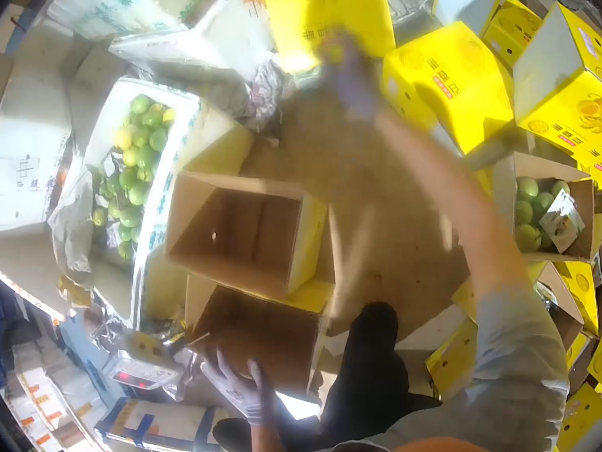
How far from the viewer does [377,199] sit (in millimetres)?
609

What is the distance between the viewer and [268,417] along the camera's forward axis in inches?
12.45

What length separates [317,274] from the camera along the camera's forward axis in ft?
2.058

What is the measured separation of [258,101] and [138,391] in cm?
120.0

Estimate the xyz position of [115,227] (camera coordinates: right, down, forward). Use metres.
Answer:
(-0.544, 0.008, 0.563)

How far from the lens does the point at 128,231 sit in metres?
0.545

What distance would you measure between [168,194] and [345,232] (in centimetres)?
43.3

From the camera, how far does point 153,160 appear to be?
52.6 centimetres

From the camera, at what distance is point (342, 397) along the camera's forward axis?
26.3cm

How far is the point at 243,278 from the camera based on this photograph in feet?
2.255

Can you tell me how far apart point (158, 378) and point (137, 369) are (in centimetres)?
5.7

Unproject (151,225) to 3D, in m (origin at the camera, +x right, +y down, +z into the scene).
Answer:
(-0.305, 0.001, 0.431)

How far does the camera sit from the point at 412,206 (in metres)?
0.595

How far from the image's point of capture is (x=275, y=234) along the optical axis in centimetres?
67.9

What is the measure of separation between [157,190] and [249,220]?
0.292 metres

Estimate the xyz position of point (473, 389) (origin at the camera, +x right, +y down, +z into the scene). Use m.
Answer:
(0.143, 0.141, 0.131)

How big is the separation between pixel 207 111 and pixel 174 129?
0.258 feet
